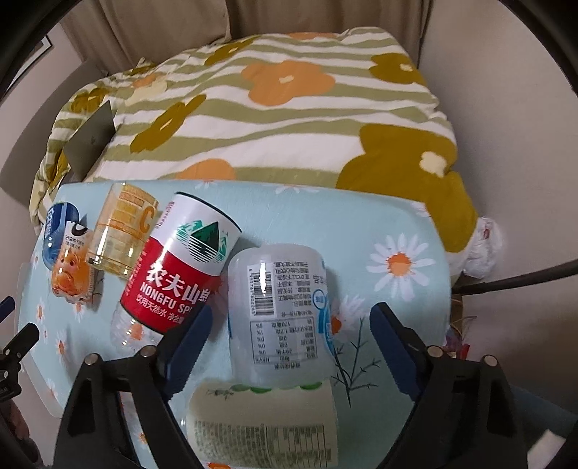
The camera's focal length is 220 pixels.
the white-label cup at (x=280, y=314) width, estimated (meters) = 0.05
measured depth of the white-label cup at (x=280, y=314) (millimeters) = 103
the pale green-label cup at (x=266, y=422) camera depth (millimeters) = 85
